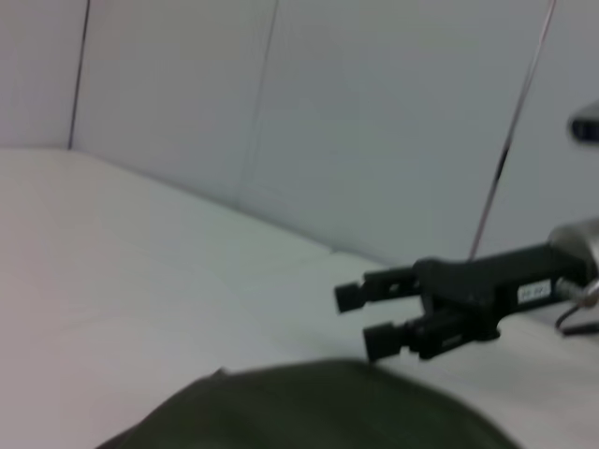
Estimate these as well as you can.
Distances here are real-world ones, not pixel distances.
Work out how far point x=92, y=78 is from point x=19, y=181. Answer in a sentence. Answer: The straight-line distance between point x=92, y=78 and point x=19, y=181 is 31.0 centimetres.
Please tell me the depth of point x=407, y=102 as seen from the camera. Answer in a sentence. Answer: From where the picture was taken, point x=407, y=102 is about 72.5 centimetres away.
From the camera, how far is point x=92, y=78? Answer in a sentence. Answer: The camera sees point x=92, y=78 at a depth of 97.6 centimetres.
Next, the distance between point x=378, y=217 and point x=426, y=148. Answer in a sentence. Answer: As the crow flies, point x=378, y=217 to point x=426, y=148 is 11.1 centimetres.
